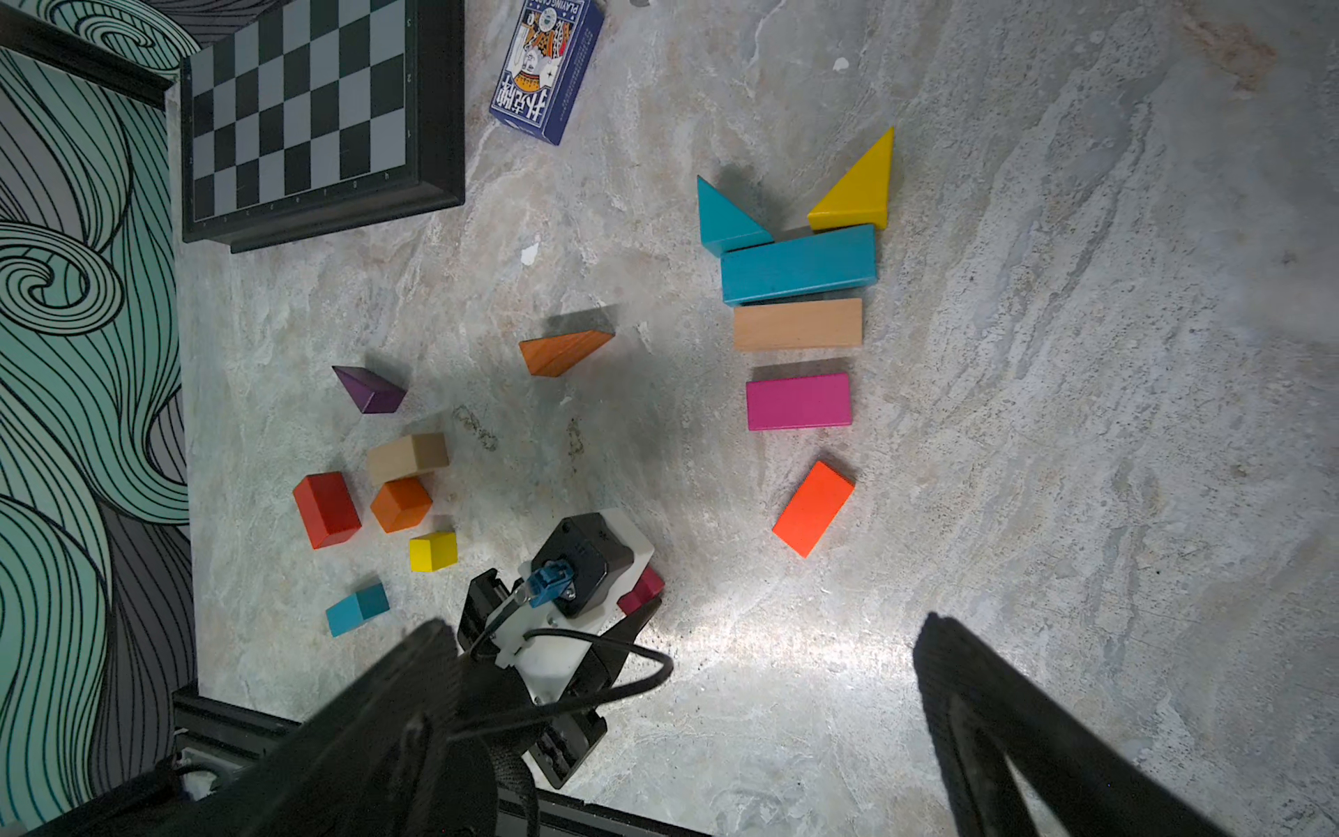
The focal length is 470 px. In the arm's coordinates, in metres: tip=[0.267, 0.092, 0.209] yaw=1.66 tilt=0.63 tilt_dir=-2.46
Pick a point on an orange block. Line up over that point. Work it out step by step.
Orange block: pixel (820, 498)
Spot straight below the gripper: (809, 524)
Error right in the image ≈ 0.006 m
Error up in the image ≈ 0.014 m
Image right, in the arm's axes = (cos(yaw), sin(yaw)) = (cos(1.66), sin(1.66)) = (-0.089, 0.996)
Image up, in the arm's axes = (-sin(yaw), cos(yaw)) = (-0.996, -0.089)
Move = error right × image right + error up × image up = 0.006 × (-0.089, 0.996) + 0.014 × (-0.996, -0.089) = (-0.014, 0.005) m
Target = tip + move = (0.267, 0.092) + (-0.014, 0.005) = (0.253, 0.097) m
Length of the move = √((-0.014)² + 0.005²) = 0.015 m
Lined up before the move (within 0.02 m)? 0.015 < 0.02, so yes
